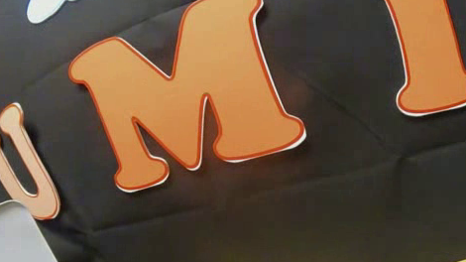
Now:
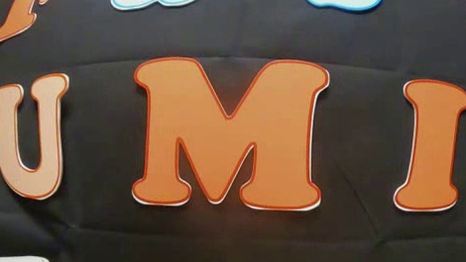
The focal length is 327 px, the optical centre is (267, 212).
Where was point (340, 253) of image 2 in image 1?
[357, 184]
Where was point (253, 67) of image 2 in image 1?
[175, 19]
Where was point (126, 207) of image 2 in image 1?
[121, 200]
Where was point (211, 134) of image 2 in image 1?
[161, 101]
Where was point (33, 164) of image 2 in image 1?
[33, 189]
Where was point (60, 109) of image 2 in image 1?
[28, 133]
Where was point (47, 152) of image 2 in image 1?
[36, 175]
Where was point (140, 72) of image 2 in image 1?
[73, 71]
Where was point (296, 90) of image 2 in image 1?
[229, 23]
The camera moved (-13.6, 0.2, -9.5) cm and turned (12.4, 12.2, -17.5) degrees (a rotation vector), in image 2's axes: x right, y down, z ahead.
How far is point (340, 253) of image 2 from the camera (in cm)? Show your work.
In image 1: (357, 184)
Lens distortion: too large to triangulate
Depth ≈ 73.8 cm
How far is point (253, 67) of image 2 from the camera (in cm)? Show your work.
In image 1: (175, 19)
Lens distortion: too large to triangulate
Depth ≈ 65.7 cm
